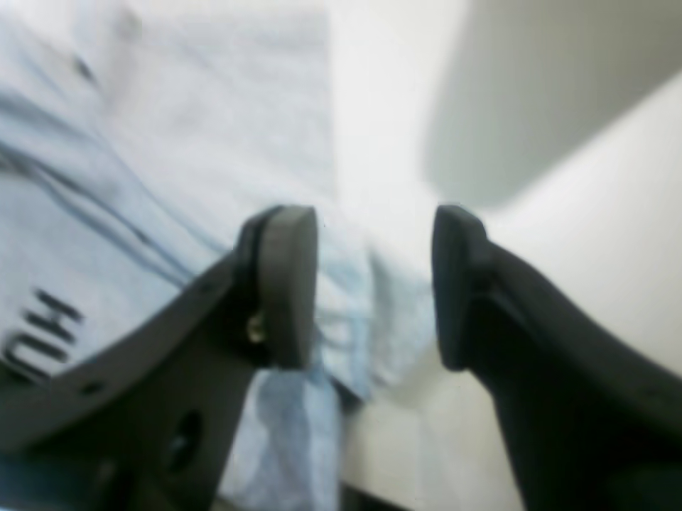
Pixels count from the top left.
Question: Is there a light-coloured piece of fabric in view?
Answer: Yes, there is

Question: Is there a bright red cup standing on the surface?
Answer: No, there isn't

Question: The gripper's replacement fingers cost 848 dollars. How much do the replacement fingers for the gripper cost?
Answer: The replacement fingers cost 848 dollars.

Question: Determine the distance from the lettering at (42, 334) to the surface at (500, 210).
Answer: Roughly 27.7 centimeters in a straight line.

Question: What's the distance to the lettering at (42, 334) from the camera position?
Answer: Maybe 23.7 centimeters.

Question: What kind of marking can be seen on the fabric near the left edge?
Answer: Dark printed lettering

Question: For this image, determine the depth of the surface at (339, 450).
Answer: Maybe 20.7 centimeters.

